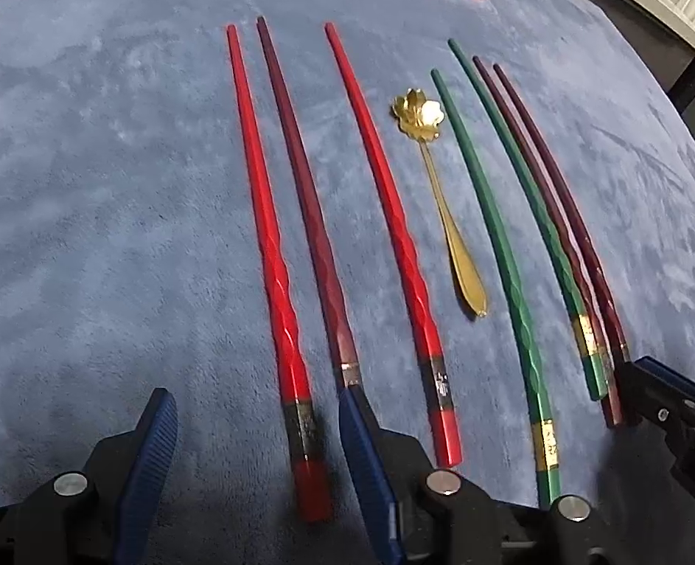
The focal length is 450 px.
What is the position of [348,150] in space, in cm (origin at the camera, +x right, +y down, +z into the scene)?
(0.2, -5.9, 20.0)

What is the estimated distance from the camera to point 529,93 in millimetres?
282

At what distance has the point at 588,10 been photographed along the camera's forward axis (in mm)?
479

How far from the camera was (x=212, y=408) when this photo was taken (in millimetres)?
135

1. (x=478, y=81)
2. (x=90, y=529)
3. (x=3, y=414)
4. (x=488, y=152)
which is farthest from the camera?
(x=478, y=81)

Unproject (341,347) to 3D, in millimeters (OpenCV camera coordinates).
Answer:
(-2, 22, 154)

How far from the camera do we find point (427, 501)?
0.250 ft

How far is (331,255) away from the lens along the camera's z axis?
169 millimetres

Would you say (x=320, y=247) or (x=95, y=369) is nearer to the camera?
(x=95, y=369)

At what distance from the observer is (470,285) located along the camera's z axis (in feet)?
0.60

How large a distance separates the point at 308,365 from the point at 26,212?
0.400ft

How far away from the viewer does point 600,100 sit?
326 mm

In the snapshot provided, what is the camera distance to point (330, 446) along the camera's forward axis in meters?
0.14

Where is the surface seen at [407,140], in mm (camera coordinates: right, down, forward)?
(31, -69, 215)

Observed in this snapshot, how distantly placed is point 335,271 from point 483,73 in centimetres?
19.6

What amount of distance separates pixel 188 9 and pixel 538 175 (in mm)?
223

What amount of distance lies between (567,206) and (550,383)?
4.15 inches

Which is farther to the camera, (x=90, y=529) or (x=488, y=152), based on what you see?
(x=488, y=152)

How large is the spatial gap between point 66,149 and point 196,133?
0.06 m

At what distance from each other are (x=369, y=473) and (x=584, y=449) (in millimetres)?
134

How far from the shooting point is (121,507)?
0.07 m

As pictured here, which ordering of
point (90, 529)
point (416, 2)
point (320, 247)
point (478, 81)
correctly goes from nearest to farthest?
point (90, 529)
point (320, 247)
point (478, 81)
point (416, 2)

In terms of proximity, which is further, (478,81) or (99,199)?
(478,81)
